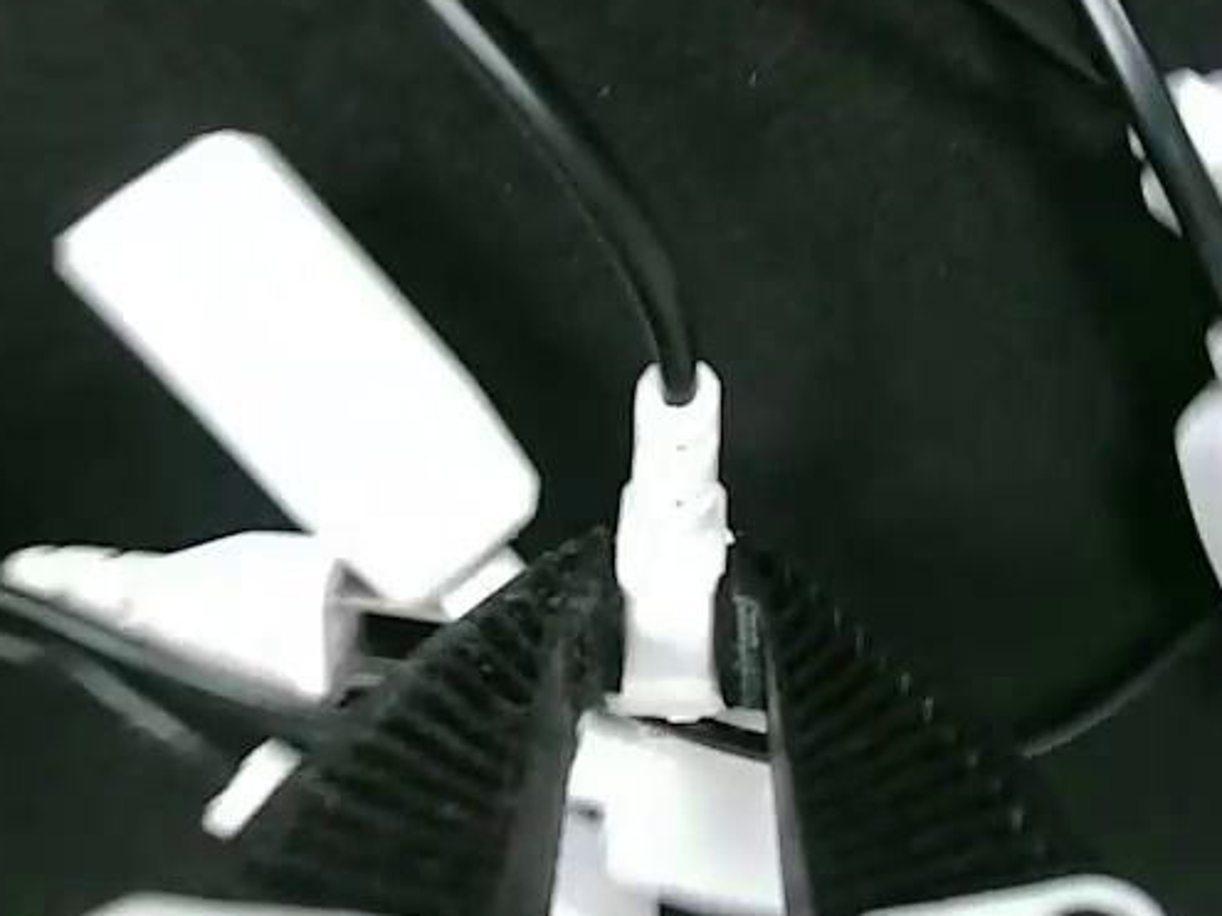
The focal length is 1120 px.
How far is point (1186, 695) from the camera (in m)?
0.174
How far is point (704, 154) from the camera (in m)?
0.143
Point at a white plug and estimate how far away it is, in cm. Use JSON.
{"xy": [670, 561], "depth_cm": 12.8}
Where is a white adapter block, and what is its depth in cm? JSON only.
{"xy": [216, 260], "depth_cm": 11.0}
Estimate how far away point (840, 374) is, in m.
0.153
